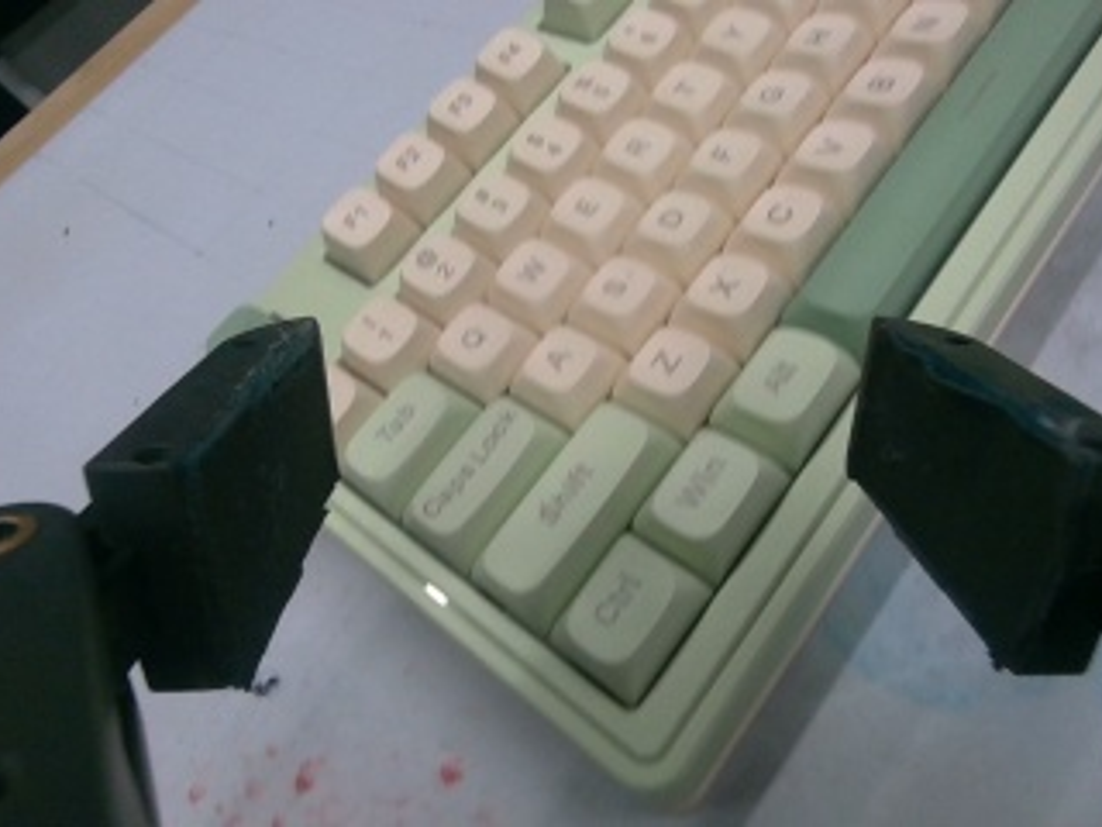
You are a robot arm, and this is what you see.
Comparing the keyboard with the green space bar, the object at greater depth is the keyboard.
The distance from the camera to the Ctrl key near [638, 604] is 5 inches.
